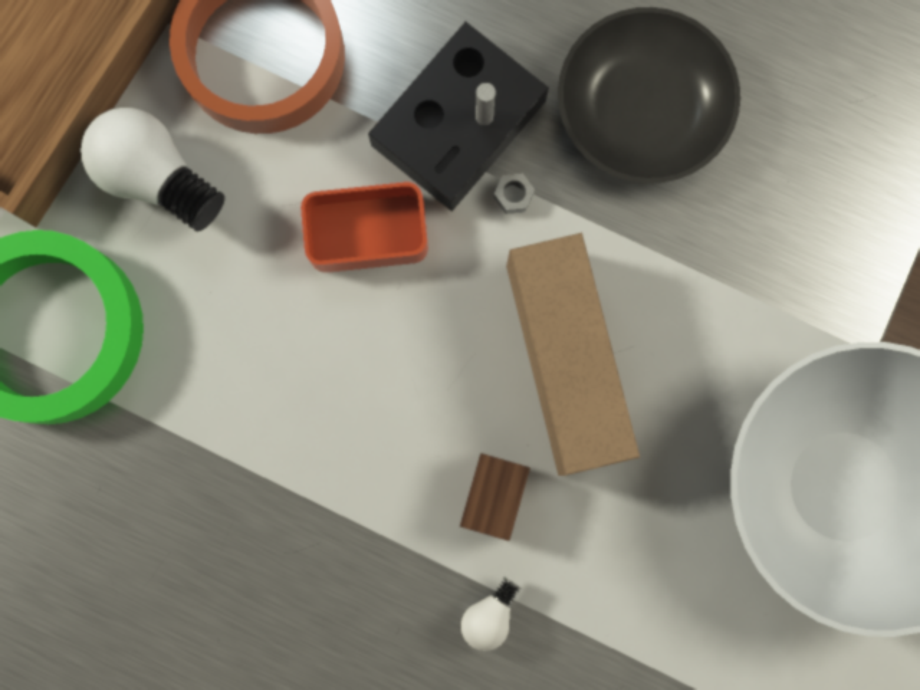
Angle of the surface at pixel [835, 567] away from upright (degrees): 52°
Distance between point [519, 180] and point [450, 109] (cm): 5.3 centimetres
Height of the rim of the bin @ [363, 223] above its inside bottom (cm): 2.1 centimetres
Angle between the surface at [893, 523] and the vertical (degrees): 82°
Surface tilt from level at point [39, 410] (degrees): 0°
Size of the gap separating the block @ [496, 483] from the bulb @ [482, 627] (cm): 1.9 centimetres
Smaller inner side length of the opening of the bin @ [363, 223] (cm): 3.6 centimetres
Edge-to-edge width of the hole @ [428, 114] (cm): 1.6 centimetres
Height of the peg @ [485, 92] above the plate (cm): 3.9 centimetres
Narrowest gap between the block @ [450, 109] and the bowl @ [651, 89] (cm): 0.5 centimetres
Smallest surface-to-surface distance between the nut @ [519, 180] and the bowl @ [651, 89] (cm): 3.1 centimetres
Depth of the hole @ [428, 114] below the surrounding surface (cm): 1.1 centimetres
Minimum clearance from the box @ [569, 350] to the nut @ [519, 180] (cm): 2.7 centimetres
